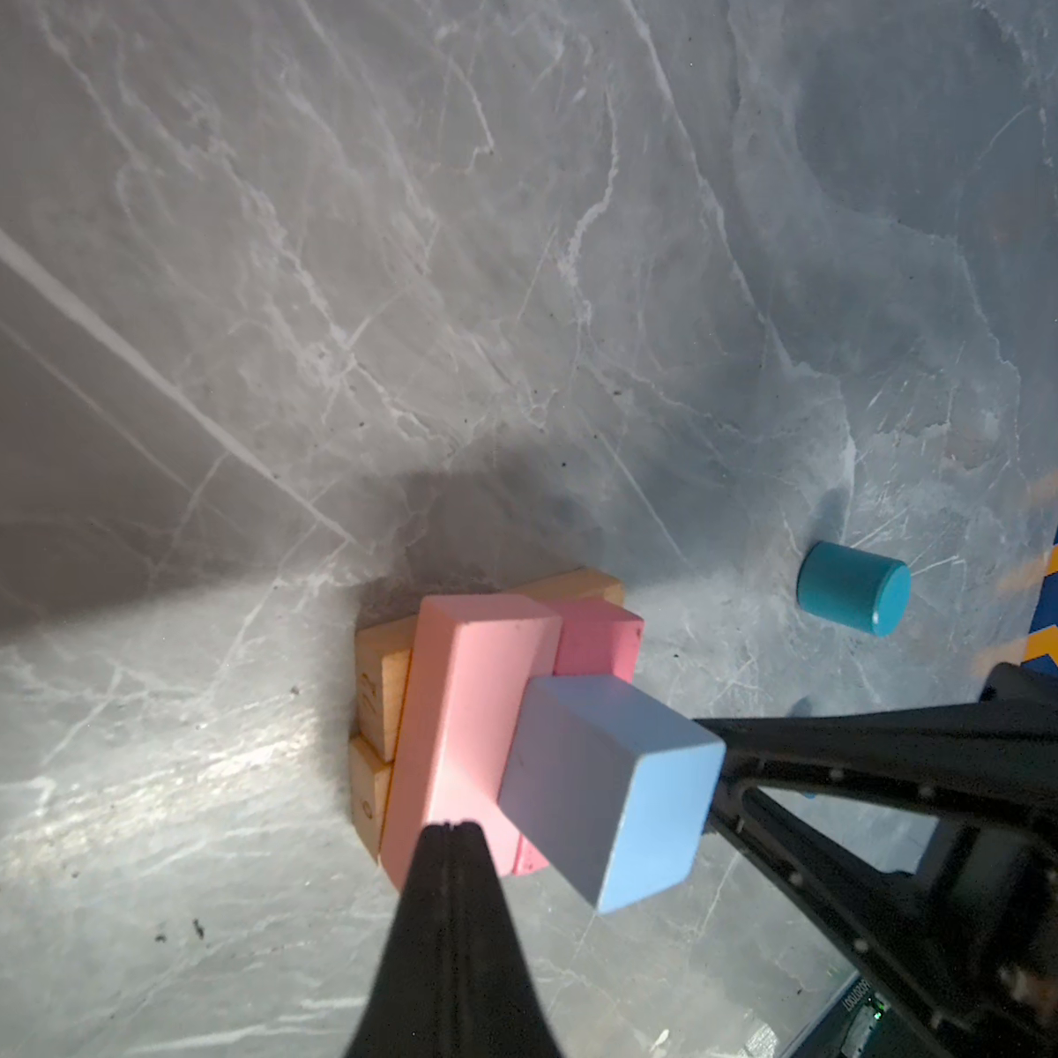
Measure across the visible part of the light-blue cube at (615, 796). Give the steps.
Physical size ≈ 4.1 cm
Opposite edges: (506, 765), (703, 822)
Apparent size = √((703 − 506)² + (822 − 765)²) = 205 px
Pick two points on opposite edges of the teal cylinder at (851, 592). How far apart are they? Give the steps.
Physical size ≈ 2.9 cm
Opposite edges: (842, 624), (864, 551)
Apparent size = √((864 − 842)² + (624 − 551)²) = 76 px
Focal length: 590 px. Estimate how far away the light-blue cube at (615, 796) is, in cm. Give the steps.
Distance = focal length × physical size / apparent size = 590 × 4.1 / 205 = 11.8 cm
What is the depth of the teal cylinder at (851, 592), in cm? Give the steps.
Distance = focal length × physical size / apparent size = 590 × 2.9 / 76 = 22.5 cm
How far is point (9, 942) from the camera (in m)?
0.111
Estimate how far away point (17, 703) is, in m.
0.104
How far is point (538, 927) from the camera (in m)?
0.203
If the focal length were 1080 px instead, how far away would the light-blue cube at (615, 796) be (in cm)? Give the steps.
Distance = focal length × physical size / apparent size = 1080 × 4.1 / 205 = 21.6 cm
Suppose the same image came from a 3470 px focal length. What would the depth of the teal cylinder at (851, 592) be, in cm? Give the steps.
Distance = focal length × physical size / apparent size = 3470 × 2.9 / 76 = 132.4 cm
